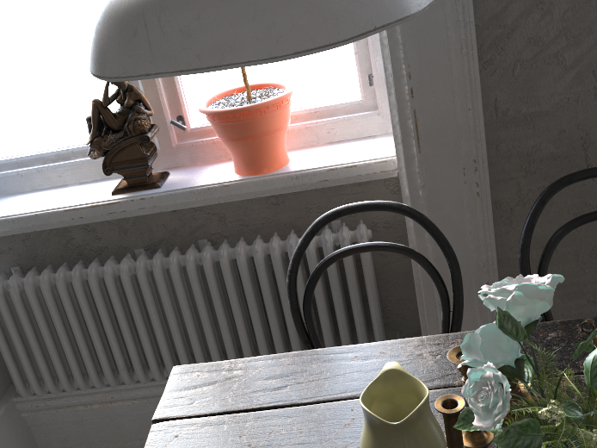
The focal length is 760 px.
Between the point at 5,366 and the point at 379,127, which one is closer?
the point at 379,127

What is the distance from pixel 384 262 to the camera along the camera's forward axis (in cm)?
221

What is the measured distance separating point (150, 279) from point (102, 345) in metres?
0.26

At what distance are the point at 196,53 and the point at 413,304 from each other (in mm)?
1700

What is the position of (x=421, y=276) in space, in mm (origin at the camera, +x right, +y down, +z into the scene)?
(314, 136, 1949)

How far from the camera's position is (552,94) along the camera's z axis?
69.3 inches

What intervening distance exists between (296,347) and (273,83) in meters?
0.76

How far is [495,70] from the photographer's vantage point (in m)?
1.75

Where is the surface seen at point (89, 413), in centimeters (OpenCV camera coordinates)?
(-69, 62, 248)

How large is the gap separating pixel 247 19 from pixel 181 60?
0.22 feet

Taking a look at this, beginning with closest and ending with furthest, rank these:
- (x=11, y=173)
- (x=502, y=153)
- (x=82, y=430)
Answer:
(x=502, y=153), (x=11, y=173), (x=82, y=430)

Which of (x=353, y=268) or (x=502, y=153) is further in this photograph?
(x=353, y=268)

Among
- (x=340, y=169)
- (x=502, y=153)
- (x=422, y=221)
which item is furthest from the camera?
(x=340, y=169)

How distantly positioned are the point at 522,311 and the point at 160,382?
1.66 meters

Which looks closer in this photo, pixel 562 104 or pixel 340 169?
pixel 562 104

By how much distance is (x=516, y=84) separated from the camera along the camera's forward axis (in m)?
1.76

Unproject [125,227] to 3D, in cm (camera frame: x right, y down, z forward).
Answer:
(-51, 1, 222)

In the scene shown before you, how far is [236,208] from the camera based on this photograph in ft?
7.13

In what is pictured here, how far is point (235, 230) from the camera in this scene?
2.20 metres

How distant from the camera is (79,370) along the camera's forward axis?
7.63 ft

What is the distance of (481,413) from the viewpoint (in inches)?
32.2

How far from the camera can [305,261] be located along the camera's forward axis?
7.30ft

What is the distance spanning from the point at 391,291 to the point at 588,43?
890 millimetres
